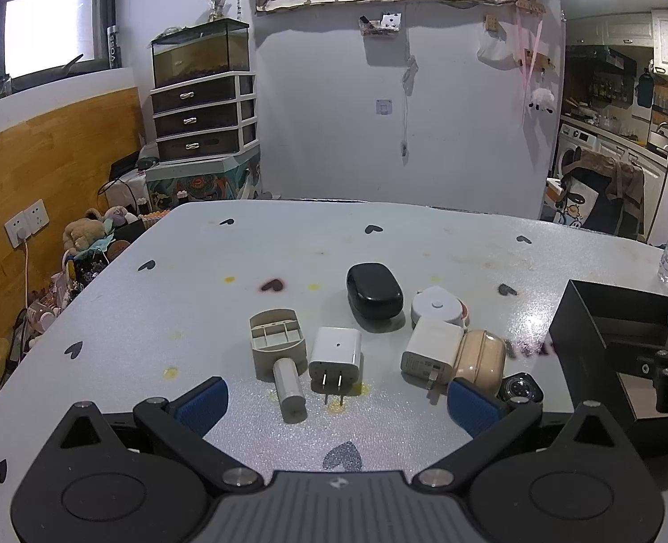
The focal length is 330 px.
[request] I need to know: is the spot at pixel <494, 167> nearer the camera than the spot at pixel <310, 296> is?
[reply] no
[request] What's nearer the camera in this picture, the spot at pixel <301, 311> or the spot at pixel <543, 161>?
[reply] spot at pixel <301, 311>
[request] Find the distance between the spot at pixel <489, 95> and the camera. (in centimetres) Just the number.
[reply] 96.8
[request] distance from camera to the spot at pixel <438, 57>? (in centimetres) Just the number.
[reply] 93.5
[request] What depth would a depth sensor at the camera report for the spot at pixel <246, 163>? (in centimetres) Just the number.
[reply] 109.8
